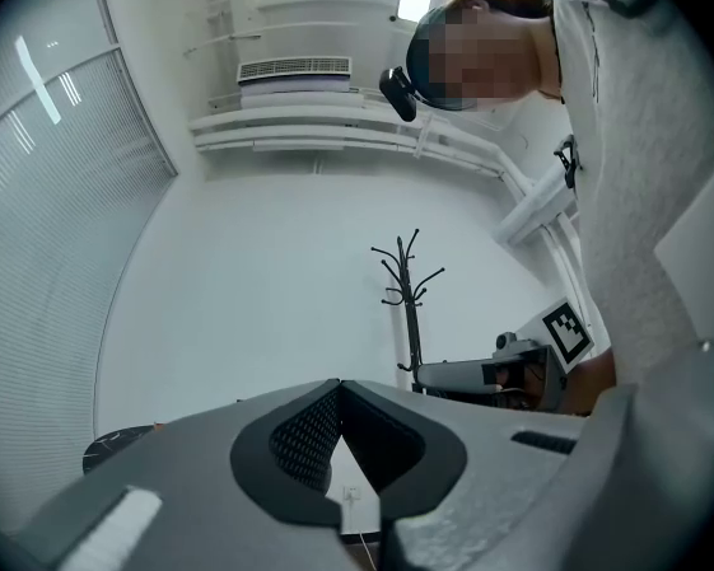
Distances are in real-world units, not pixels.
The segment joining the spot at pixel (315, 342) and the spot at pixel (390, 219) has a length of 1.03 metres.
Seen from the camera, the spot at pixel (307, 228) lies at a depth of 1.28 metres.
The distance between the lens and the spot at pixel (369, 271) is 1.19 metres.
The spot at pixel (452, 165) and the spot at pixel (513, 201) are 0.83 metres apart.
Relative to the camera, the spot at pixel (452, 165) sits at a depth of 1.94 metres.
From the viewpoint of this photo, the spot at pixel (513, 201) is 1.83 metres away.
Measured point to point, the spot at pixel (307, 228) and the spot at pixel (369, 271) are 0.53 metres apart.
